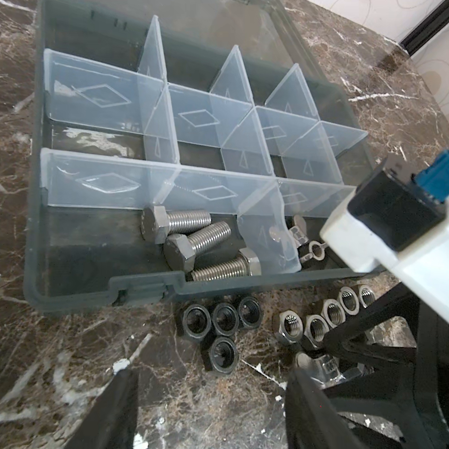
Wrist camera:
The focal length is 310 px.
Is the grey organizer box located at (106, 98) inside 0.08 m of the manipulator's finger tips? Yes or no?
no

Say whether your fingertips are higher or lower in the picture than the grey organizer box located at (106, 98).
lower

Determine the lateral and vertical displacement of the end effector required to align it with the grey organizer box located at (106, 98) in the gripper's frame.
0.069 m left, 0.060 m up

